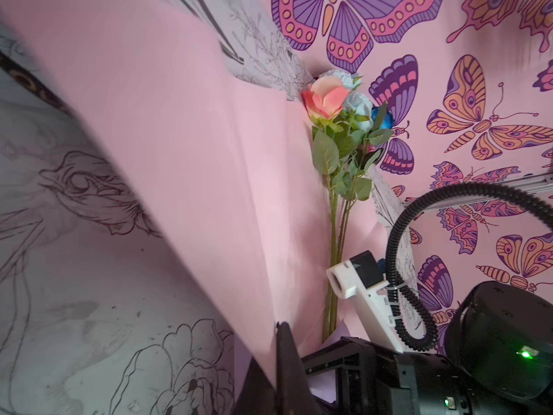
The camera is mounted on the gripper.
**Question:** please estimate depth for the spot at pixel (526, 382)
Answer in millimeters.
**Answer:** 166 mm.

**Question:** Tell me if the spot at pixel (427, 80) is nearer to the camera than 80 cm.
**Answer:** Yes.

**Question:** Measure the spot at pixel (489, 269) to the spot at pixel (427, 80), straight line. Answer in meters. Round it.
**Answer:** 0.57 m.

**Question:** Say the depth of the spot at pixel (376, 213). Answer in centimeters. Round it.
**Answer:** 56 cm.

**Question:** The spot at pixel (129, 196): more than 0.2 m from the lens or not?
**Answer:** No.

